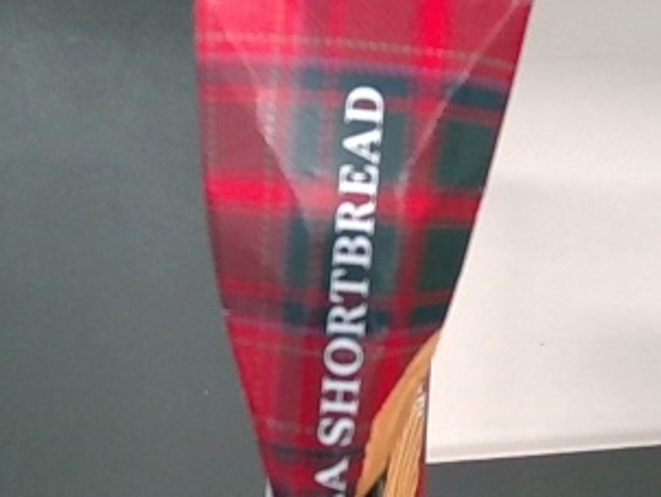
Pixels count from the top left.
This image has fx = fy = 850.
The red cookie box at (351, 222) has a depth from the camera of 10.4 cm.
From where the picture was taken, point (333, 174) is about 10.3 cm away.
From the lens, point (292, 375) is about 10.7 cm away.
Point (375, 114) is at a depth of 10.2 cm.
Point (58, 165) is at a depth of 47.3 cm.
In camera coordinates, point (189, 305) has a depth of 47.7 cm.
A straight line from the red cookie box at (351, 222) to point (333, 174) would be 0.6 cm long.
